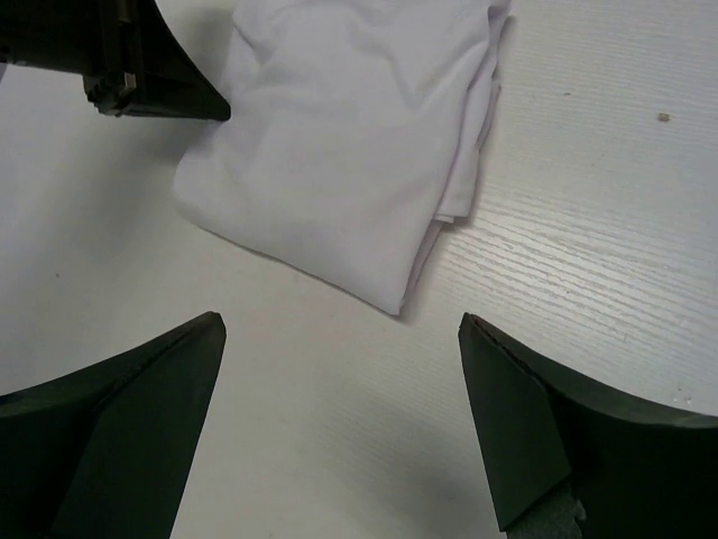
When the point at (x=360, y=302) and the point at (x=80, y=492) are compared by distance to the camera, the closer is the point at (x=80, y=492).
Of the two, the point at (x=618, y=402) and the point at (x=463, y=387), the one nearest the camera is the point at (x=618, y=402).
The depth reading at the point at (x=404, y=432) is 28.0 centimetres.
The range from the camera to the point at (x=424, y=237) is 29.5 centimetres.
